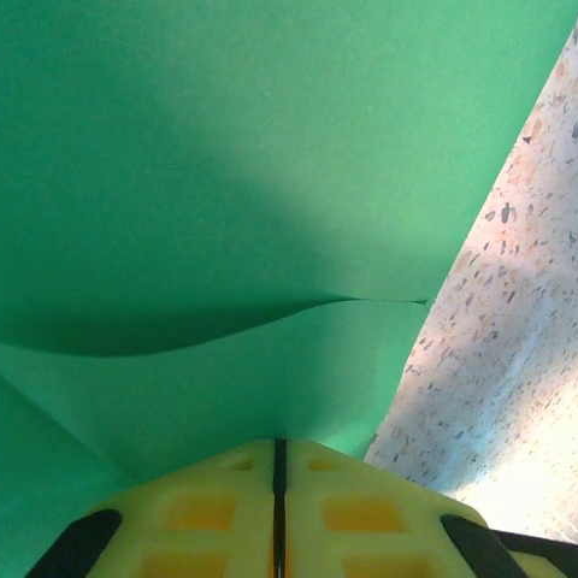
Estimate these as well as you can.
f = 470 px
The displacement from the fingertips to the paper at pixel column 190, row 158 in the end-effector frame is 1.2 cm left, 6.0 cm up and 0.6 cm back.
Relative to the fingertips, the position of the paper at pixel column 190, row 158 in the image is higher.
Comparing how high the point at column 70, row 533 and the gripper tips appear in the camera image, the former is lower.
